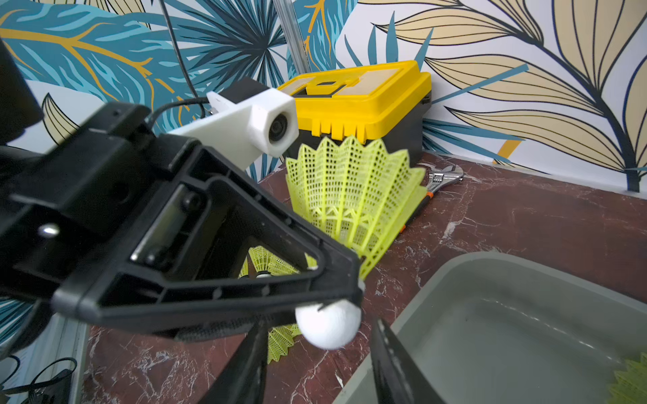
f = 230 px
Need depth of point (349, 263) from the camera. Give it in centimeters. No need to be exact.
Approximately 9 centimeters.
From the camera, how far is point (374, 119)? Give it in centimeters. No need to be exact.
Approximately 33 centimeters.
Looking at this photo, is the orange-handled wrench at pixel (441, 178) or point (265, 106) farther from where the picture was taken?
The orange-handled wrench at pixel (441, 178) is the more distant one.
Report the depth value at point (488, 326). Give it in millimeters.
I'd estimate 241 millimeters.
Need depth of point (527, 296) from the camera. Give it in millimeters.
Somewhere near 230 millimeters.
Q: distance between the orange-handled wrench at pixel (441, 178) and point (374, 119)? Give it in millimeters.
Just about 177 millimeters.
